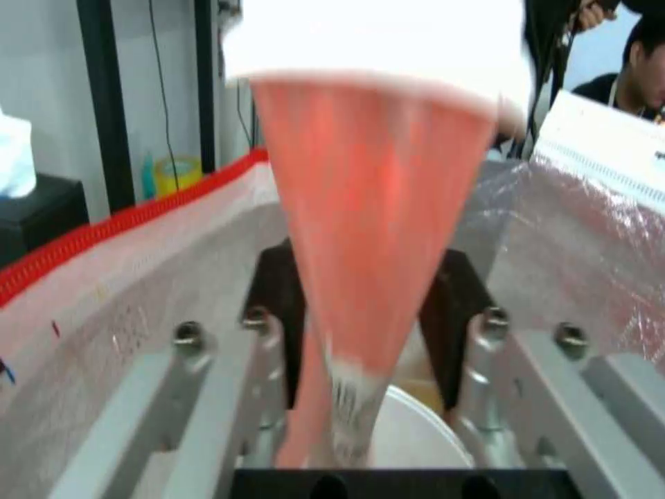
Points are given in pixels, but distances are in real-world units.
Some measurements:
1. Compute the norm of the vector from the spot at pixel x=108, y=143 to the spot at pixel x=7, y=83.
About 16.1 centimeters.
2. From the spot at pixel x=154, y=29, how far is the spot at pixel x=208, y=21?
About 24.0 centimeters.
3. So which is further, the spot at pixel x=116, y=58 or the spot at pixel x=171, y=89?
The spot at pixel x=171, y=89.
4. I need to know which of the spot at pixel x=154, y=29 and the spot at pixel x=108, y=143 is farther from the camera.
The spot at pixel x=154, y=29.
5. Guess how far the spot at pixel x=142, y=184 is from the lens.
About 89.9 centimeters.
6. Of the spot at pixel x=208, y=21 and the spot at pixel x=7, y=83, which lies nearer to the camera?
The spot at pixel x=7, y=83.
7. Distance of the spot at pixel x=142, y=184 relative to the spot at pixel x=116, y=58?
About 29.6 centimeters.
